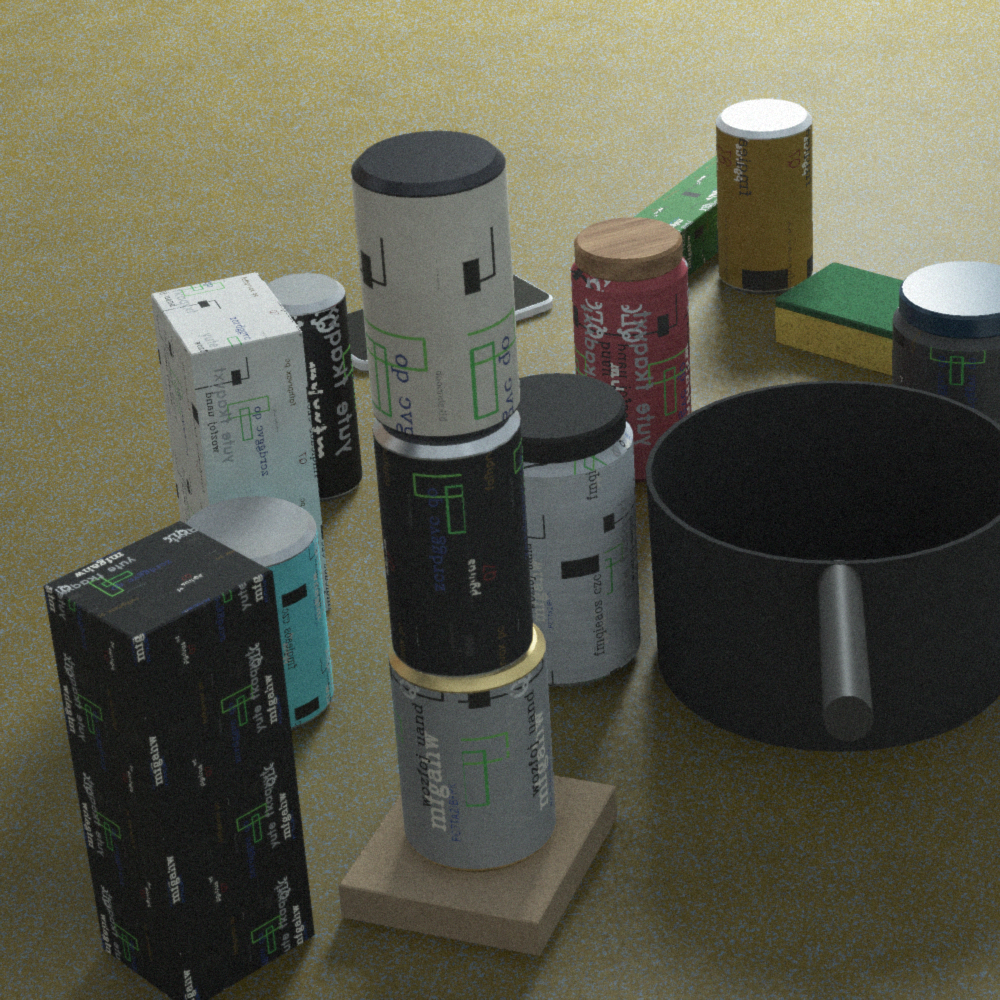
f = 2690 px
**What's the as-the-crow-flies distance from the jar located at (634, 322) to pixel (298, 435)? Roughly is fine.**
23 centimeters

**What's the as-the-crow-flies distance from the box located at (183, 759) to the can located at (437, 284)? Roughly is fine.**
24 centimeters

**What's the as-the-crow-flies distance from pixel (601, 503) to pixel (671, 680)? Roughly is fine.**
11 centimeters

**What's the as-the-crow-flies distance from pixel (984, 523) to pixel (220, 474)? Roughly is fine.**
42 centimeters

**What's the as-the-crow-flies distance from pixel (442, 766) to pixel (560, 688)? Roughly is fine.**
21 centimeters

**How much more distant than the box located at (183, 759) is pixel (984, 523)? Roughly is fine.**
30 centimeters

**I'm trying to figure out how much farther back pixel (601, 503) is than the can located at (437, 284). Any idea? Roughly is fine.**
27 centimeters

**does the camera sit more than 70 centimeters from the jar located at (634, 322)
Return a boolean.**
true

